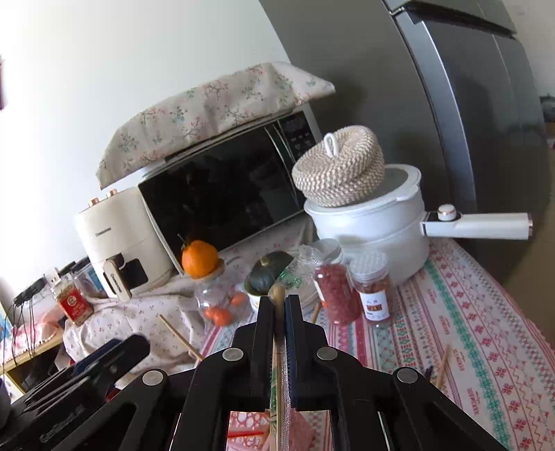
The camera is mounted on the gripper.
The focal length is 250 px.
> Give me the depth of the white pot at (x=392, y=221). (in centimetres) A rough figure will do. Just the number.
38
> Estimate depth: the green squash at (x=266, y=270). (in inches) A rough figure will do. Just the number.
19
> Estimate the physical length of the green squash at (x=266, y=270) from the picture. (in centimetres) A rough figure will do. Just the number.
10
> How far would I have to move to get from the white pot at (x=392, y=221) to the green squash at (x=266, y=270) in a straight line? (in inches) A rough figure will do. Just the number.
10
